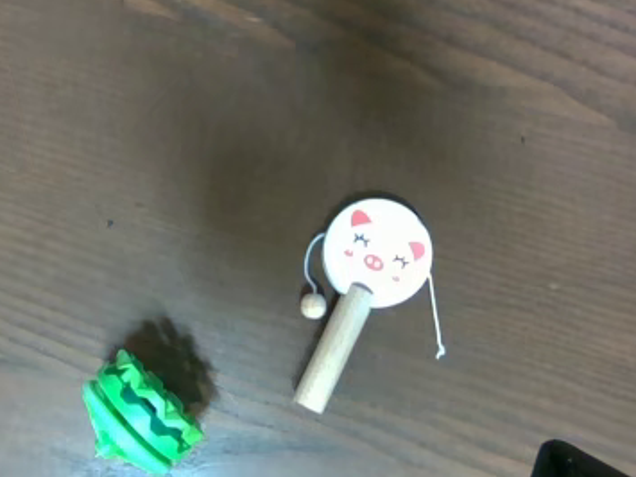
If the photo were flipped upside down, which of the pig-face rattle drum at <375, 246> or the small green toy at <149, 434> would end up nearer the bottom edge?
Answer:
the pig-face rattle drum
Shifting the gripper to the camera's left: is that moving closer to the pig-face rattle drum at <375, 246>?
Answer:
no
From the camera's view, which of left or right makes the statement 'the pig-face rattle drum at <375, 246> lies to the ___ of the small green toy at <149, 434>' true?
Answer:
right
